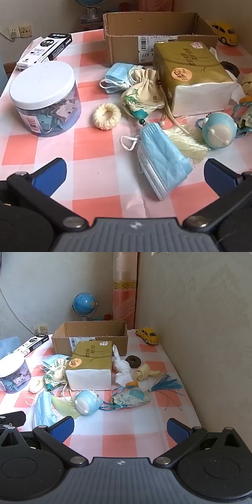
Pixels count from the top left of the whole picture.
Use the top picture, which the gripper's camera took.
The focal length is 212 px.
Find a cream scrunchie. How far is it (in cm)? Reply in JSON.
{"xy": [107, 116], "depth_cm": 31.1}
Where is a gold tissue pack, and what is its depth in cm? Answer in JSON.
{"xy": [192, 78], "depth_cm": 28.1}
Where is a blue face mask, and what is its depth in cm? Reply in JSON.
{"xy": [163, 163], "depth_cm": 22.3}
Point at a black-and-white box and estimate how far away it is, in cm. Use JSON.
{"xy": [46, 50], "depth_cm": 43.5}
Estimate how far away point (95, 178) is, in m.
0.240
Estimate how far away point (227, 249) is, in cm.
4.5
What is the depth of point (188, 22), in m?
0.484
